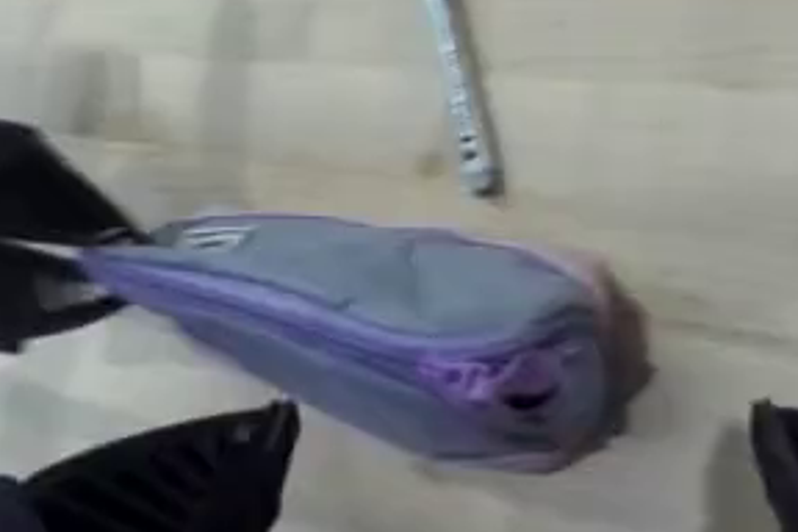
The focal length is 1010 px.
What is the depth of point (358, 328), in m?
0.321
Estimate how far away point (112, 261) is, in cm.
37.7
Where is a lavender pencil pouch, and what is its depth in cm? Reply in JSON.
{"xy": [428, 331], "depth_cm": 31.8}
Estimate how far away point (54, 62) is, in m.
0.566
